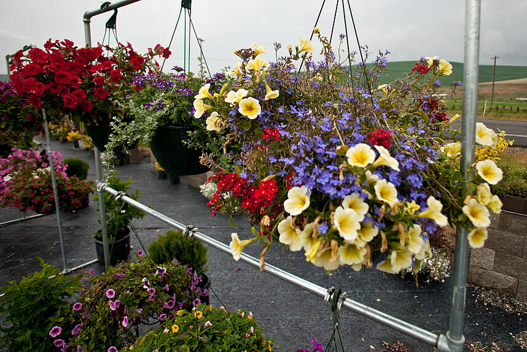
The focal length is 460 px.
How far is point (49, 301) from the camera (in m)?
1.965
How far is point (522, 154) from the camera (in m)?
2.934
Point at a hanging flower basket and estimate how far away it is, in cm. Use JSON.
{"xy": [175, 152], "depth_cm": 163.7}
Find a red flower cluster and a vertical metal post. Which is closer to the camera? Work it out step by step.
Red flower cluster: at (74, 74), depth ≈ 180.3 cm
Vertical metal post: at (54, 187), depth ≈ 304.3 cm
Comparison: 180.3 < 304.3
Closer: red flower cluster
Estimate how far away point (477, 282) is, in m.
2.989
